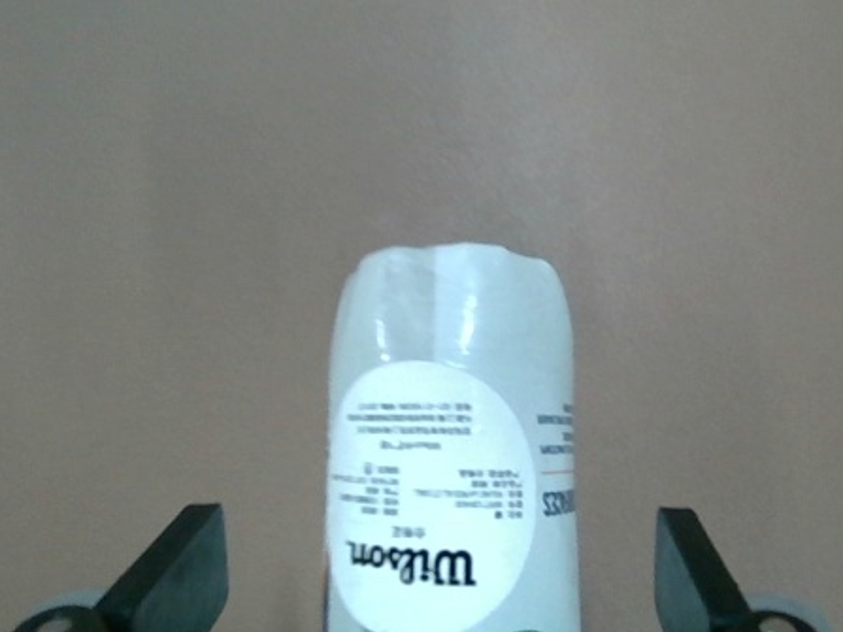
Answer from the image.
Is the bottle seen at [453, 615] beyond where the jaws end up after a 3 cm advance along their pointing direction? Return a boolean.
false
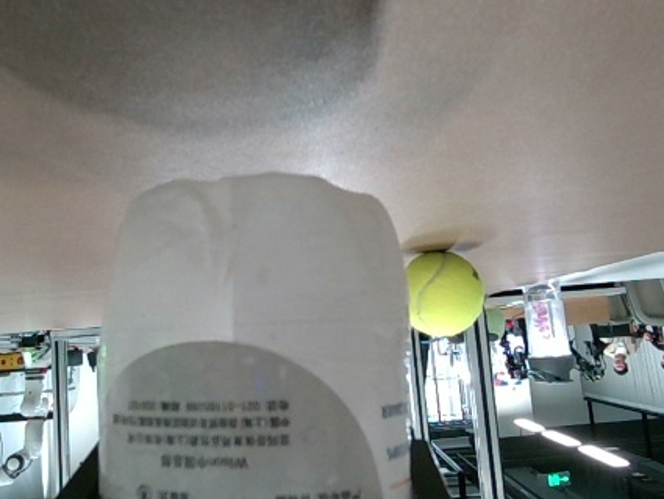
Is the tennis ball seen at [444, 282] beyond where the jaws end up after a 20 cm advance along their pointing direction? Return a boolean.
true
